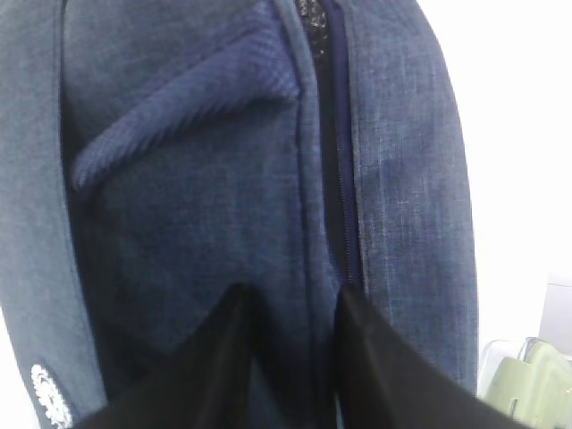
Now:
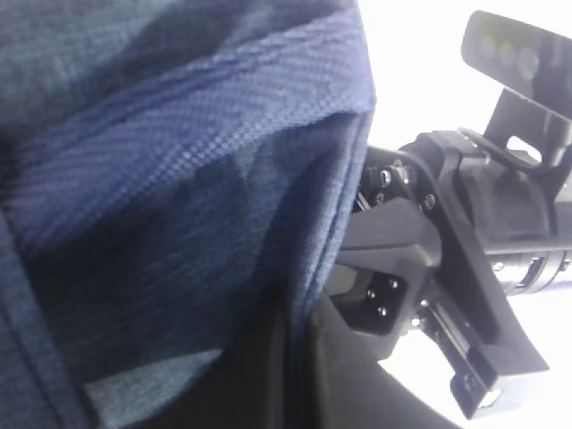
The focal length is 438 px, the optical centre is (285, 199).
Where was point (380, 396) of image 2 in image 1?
on the gripper
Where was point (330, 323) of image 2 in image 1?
on the gripper
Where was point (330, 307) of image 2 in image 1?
on the gripper
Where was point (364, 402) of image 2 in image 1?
on the gripper
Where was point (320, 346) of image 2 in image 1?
on the gripper
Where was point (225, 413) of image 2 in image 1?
on the gripper
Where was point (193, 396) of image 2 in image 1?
on the gripper
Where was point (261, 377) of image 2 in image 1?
on the gripper
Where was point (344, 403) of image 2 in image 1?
on the gripper
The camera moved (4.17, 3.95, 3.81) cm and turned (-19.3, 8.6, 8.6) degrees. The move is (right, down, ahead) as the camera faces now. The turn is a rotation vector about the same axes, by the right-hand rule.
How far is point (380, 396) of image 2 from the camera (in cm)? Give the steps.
In image 1: it moves with the camera, so can't triangulate
Estimated depth ≈ 6.9 cm
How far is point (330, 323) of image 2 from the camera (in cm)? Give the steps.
In image 1: it moves with the camera, so can't triangulate
Estimated depth ≈ 9.4 cm
